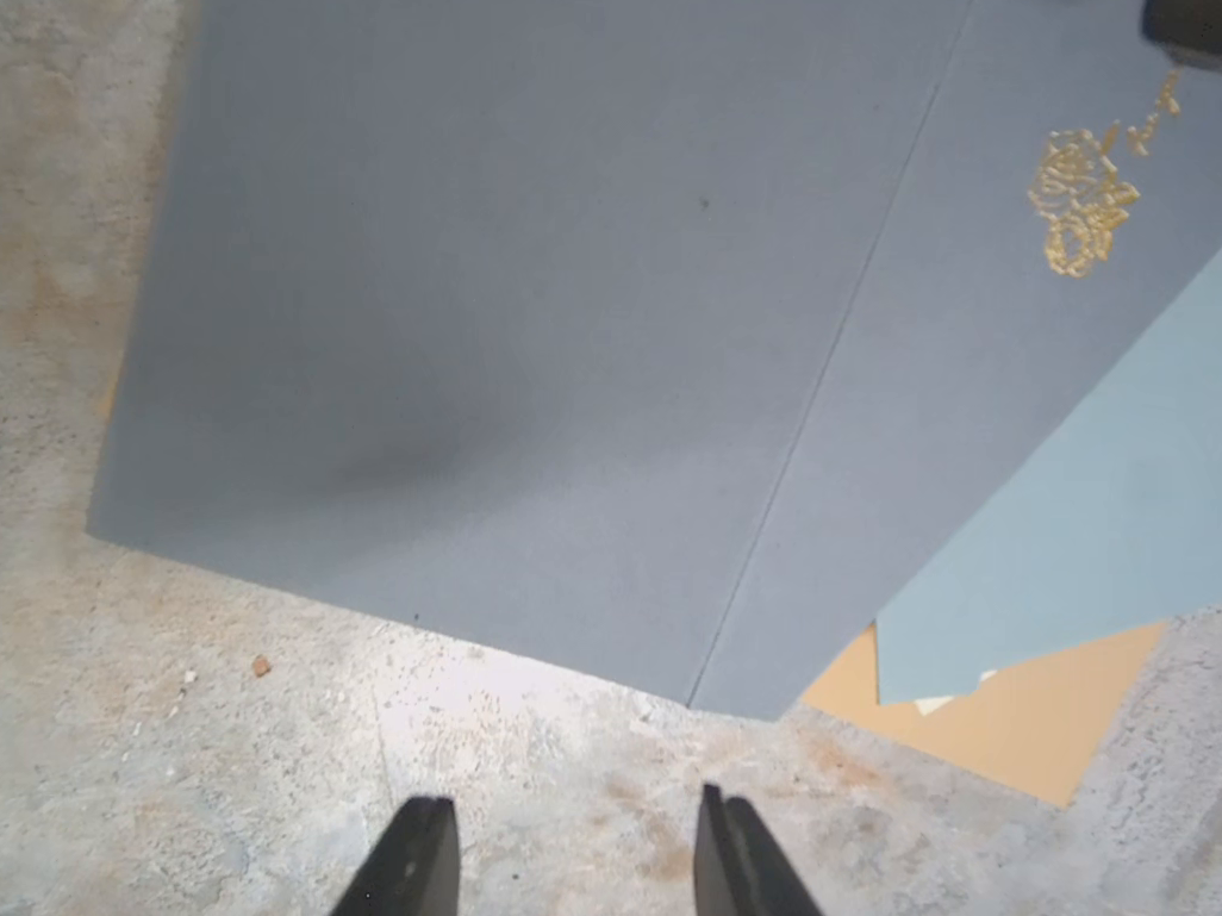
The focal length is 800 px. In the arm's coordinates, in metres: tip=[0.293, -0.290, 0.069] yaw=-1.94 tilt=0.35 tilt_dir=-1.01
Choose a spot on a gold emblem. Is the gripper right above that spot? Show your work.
Gold emblem: at (1078, 204)
Spot straight below the gripper: (518, 613)
Error right in the picture ≈ 0.099 m
Error up in the picture ≈ 0.068 m
Picture right, in the arm's axes = (cos(yaw), sin(yaw)) = (cos(-1.94), sin(-1.94)) = (-0.361, -0.933)
Picture up, in the arm's axes = (-sin(yaw), cos(yaw)) = (0.933, -0.361)
Move = error right · picture right + error up · picture up = 0.099 · (-0.361, -0.933) + 0.068 · (0.933, -0.361) = (0.028, -0.117) m
Goal = tip + move = (0.293, -0.290) + (0.028, -0.117) = (0.321, -0.407) m
Length of the move = √(0.028² + (-0.117)²) = 0.120 m
Lined up (within 0.02 m)? 0.120 ≥ 0.02, so no
